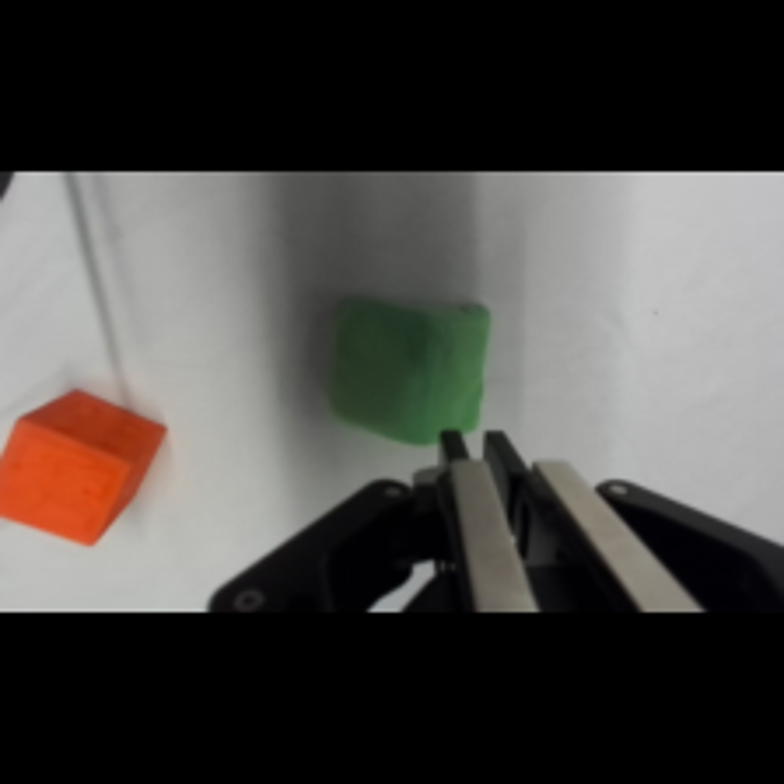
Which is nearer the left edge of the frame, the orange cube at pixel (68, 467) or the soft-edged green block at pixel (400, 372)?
the orange cube
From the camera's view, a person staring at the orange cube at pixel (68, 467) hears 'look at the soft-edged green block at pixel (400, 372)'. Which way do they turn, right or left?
right
